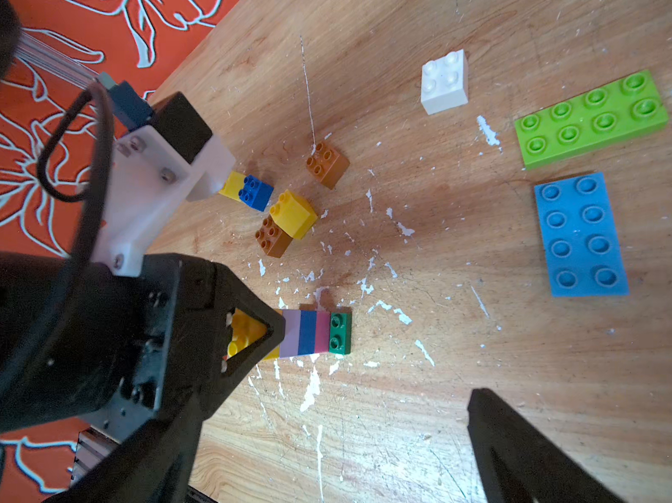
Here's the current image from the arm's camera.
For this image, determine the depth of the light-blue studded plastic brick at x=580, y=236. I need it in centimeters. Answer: 16.0
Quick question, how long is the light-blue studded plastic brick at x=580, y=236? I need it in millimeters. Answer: 64
